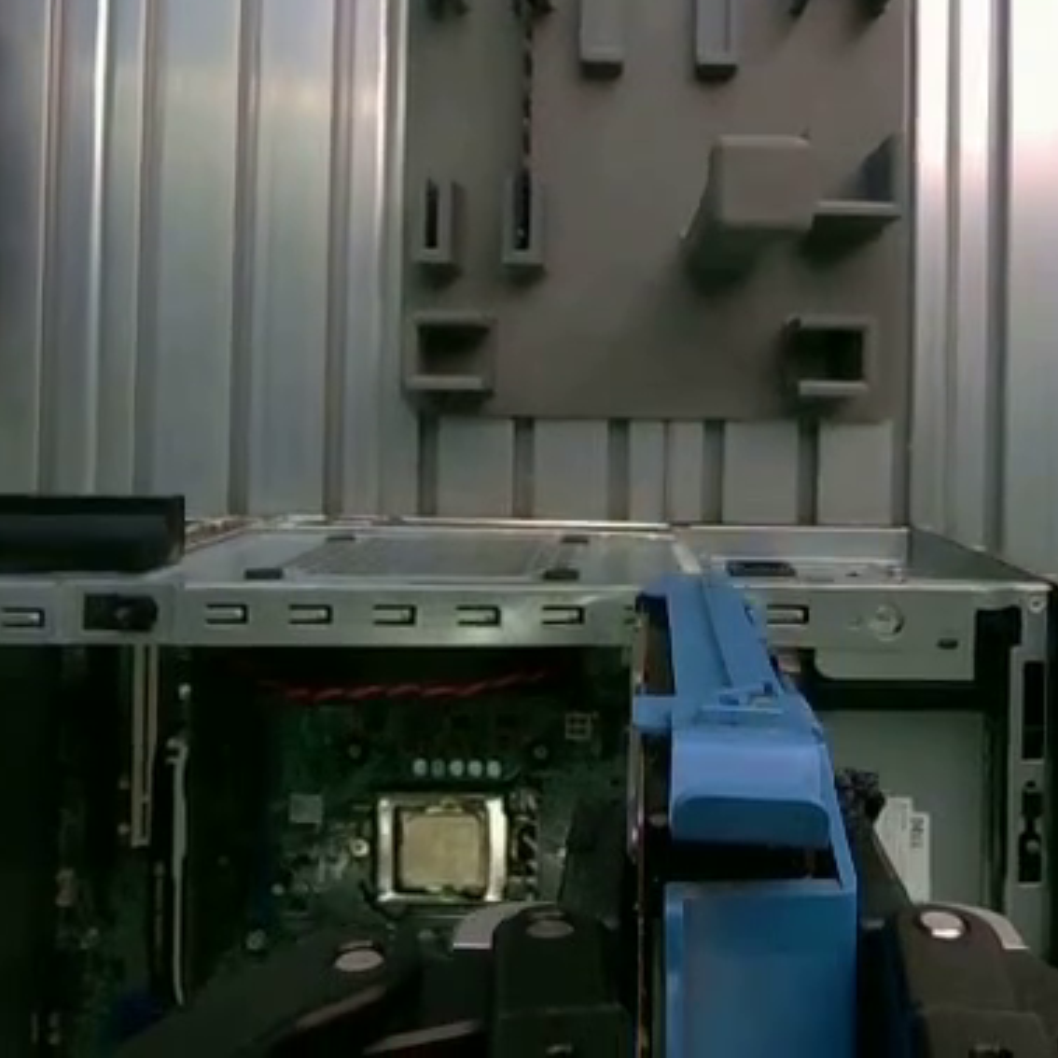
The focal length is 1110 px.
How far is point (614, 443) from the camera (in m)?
0.46
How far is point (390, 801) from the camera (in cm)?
43.8
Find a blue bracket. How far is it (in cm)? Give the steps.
Pixel: (757, 947)
Edge pixels: (671, 825), (838, 809)
Apparent span = √((838 - 671)² + (825 - 809)²) = 168 px
True span ≈ 1.9 cm
Distance from the camera = focal length × true span / apparent span = 1110 × 1.9 / 168 = 12.6 cm
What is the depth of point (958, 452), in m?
0.47
